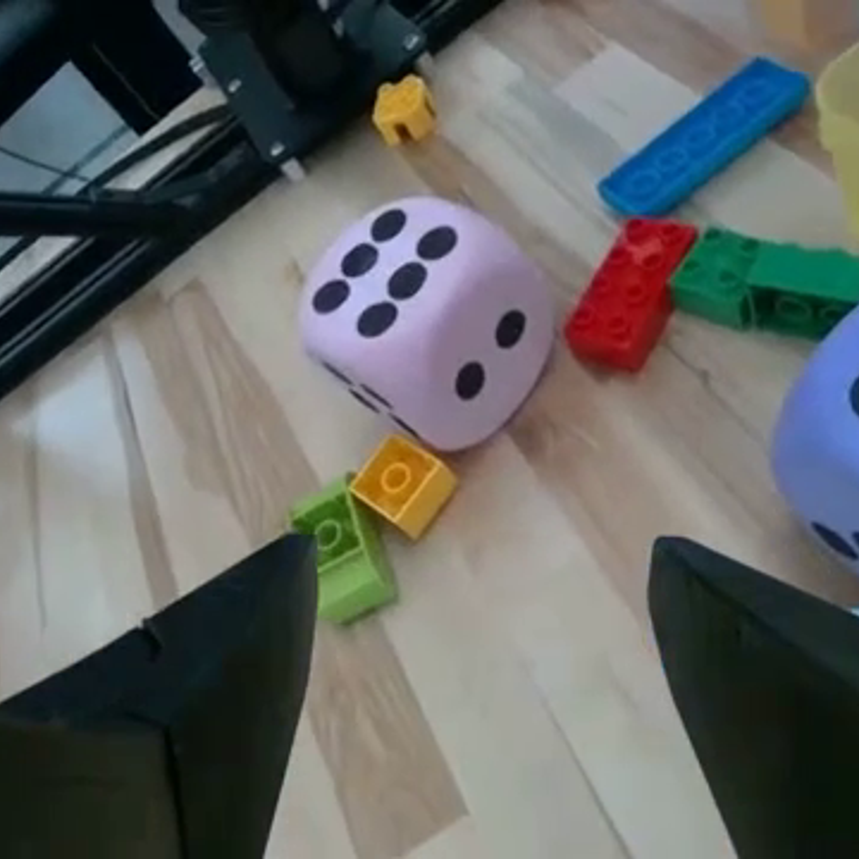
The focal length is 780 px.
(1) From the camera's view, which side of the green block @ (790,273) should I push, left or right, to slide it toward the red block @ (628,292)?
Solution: Right.
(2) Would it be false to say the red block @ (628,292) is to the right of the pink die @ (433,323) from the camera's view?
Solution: No.
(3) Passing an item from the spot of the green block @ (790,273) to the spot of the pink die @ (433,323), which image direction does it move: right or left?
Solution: Left.
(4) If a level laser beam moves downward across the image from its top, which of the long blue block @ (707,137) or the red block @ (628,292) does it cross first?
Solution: The long blue block.
